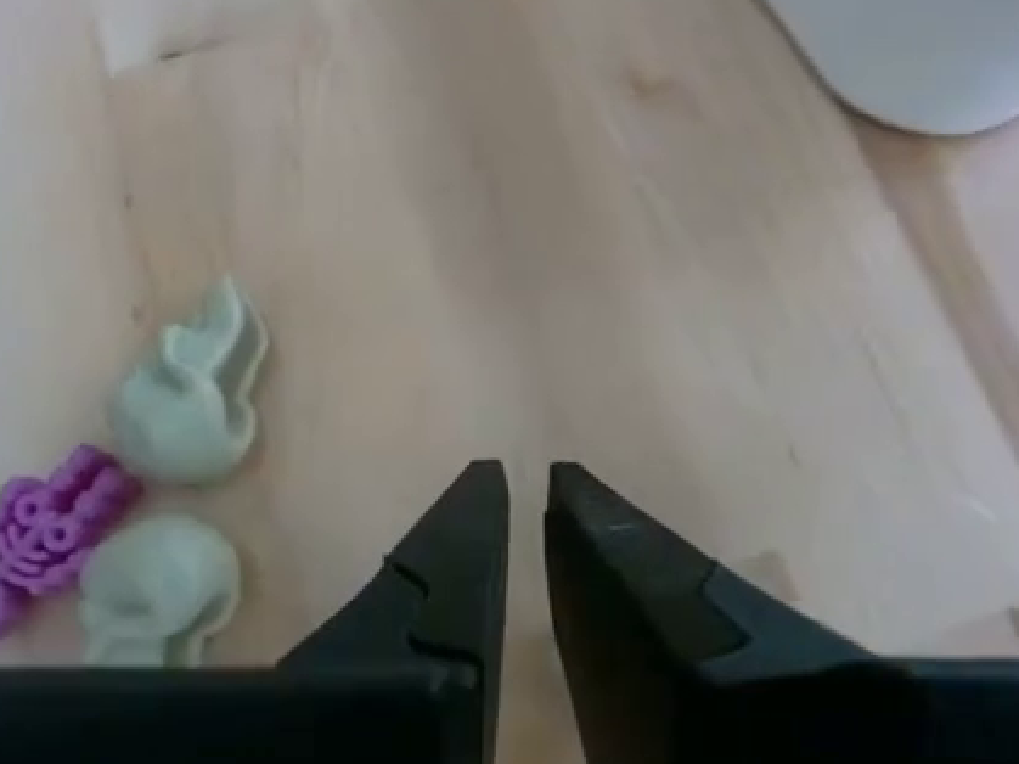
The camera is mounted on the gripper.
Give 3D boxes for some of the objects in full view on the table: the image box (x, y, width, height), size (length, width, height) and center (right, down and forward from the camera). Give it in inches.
pale green plastic toy: [109, 280, 159, 204]; [1.2, 0.8, 0.6]; [-1.9, 0.1, 4.9] in

